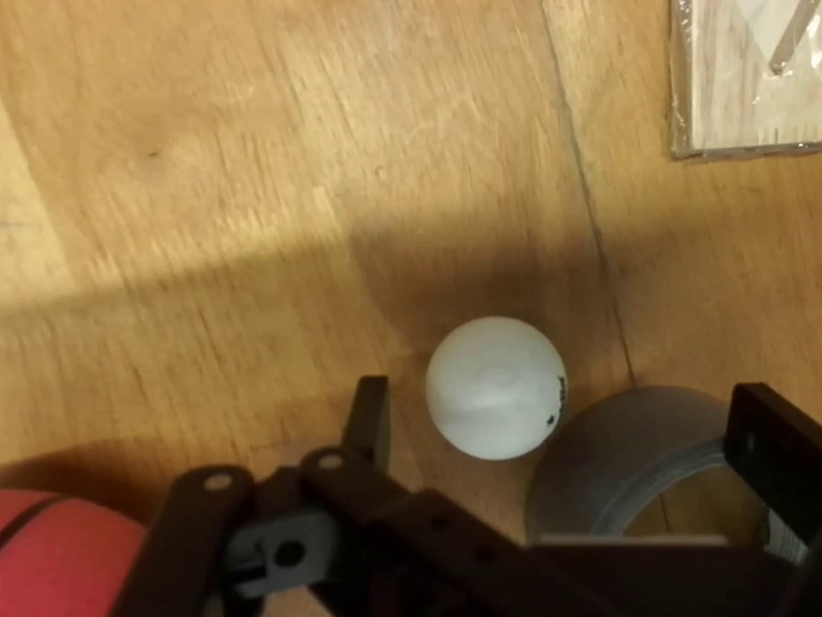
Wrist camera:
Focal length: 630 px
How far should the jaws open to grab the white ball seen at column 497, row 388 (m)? roughly 0.038m
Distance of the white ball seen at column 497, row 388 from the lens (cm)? roughly 15.9cm
